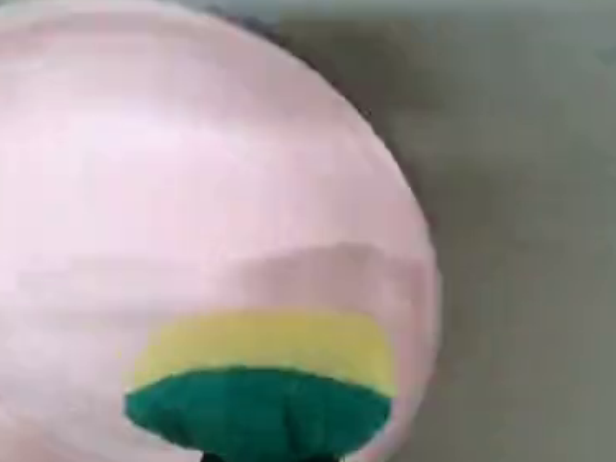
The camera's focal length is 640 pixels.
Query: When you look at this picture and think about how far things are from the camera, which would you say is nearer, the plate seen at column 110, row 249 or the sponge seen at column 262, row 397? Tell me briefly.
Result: The sponge, it seems.
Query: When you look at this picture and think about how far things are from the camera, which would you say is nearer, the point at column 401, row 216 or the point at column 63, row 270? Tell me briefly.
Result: The point at column 401, row 216, it seems.
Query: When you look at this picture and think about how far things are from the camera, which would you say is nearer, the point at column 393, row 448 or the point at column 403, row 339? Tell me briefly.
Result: The point at column 403, row 339, it seems.
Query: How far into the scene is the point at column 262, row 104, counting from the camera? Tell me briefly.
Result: Close to 20.5cm.
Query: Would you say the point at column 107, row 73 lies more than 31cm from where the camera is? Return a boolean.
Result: false
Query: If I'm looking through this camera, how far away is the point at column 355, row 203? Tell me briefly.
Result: Approximately 20.9cm.
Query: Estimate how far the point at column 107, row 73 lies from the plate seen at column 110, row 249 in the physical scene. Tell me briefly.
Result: Around 6.1cm.
